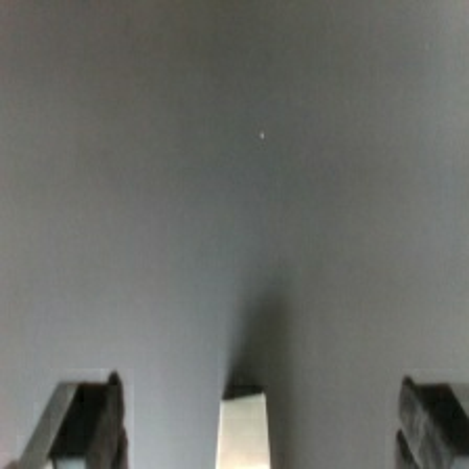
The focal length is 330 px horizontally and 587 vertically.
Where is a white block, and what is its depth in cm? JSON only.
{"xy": [248, 430], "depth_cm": 14.3}
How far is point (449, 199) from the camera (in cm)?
14.1
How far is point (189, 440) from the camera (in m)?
0.158
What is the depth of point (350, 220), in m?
0.143
